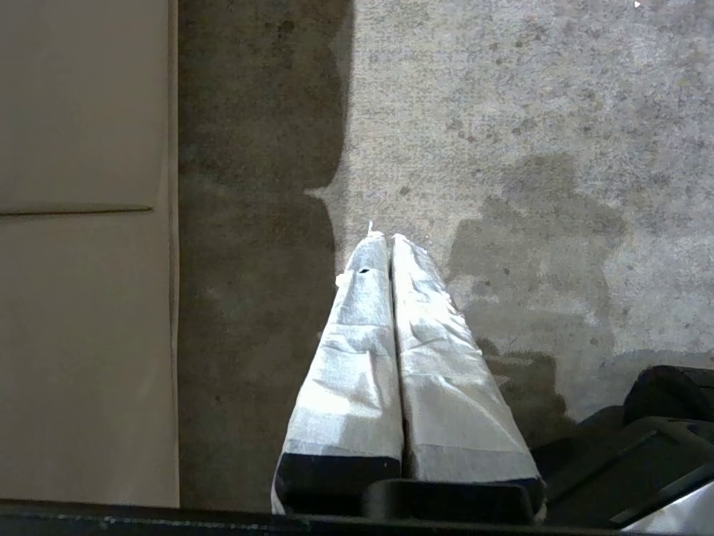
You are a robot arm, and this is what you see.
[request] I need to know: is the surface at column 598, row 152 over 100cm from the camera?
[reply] No.
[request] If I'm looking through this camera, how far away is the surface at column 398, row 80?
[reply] Somewhere near 50.3cm.
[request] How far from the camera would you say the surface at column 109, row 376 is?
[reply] Approximately 26.8cm.
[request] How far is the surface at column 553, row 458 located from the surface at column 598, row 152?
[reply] 32.2cm
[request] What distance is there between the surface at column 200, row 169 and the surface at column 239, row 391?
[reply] The distance is about 25.2cm.
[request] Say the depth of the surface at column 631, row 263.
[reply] It's about 52.3cm away.
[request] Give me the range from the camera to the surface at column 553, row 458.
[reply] The depth is 50.7cm.
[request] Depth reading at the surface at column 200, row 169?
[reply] Looks like 51.4cm.
